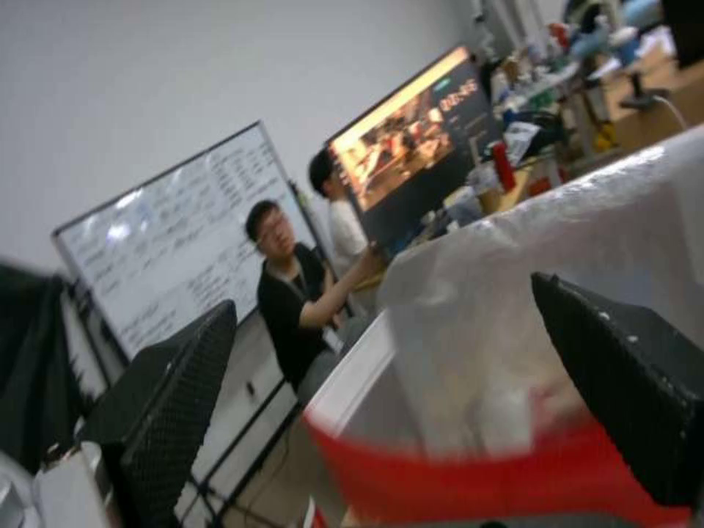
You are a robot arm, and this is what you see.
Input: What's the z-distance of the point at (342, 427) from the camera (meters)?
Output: Approximately 0.331 m.
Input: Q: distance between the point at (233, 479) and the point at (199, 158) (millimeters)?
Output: Approximately 1728 mm.
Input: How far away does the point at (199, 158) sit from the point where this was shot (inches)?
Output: Approximately 99.7 in.
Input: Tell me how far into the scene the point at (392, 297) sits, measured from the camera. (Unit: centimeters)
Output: Approximately 39.8 cm.
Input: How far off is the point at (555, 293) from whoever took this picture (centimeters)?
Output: Approximately 10.4 cm.
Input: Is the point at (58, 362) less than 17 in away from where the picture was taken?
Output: Nope.
